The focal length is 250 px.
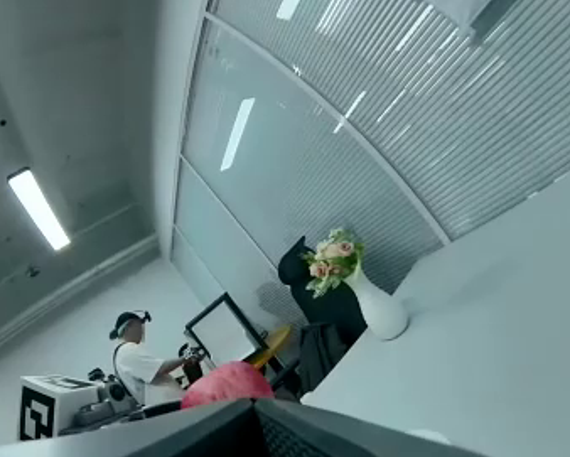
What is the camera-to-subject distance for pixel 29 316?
2.244 m

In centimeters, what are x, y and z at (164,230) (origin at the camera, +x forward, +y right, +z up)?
(317.7, -159.1, 1.3)

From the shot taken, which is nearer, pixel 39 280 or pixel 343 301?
pixel 343 301

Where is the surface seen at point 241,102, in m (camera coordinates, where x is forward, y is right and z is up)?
(1.408, -0.232, 0.727)

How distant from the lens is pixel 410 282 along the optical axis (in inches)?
35.06

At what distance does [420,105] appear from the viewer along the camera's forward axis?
0.837 m

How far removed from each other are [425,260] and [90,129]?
3.331 m

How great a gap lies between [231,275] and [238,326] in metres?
0.888

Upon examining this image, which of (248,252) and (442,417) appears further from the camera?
(248,252)

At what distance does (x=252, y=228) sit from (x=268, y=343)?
2.864 feet

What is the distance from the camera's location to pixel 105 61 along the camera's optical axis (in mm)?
1986

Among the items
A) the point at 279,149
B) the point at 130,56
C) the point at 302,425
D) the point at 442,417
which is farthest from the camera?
the point at 130,56

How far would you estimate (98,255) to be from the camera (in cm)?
337.8

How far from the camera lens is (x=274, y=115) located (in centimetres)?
130.6

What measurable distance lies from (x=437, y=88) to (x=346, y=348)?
41.53 inches

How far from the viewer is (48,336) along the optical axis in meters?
2.507

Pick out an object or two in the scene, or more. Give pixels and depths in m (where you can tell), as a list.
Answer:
- person (129, 349)
- apple (225, 385): 0.162 m

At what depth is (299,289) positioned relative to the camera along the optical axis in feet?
4.500
